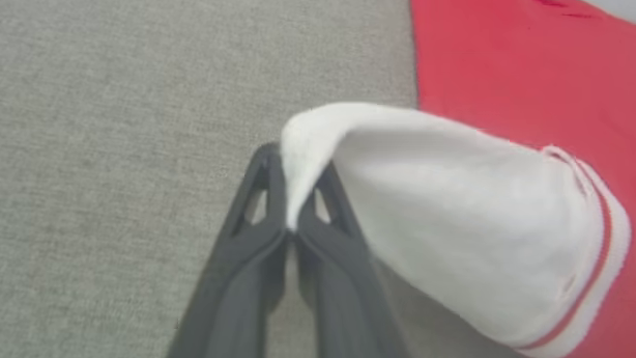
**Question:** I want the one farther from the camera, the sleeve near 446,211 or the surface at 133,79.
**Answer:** The surface at 133,79.

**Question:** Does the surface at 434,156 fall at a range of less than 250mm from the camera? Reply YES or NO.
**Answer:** YES.

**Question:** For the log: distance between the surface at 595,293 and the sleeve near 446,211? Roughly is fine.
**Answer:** 63mm.

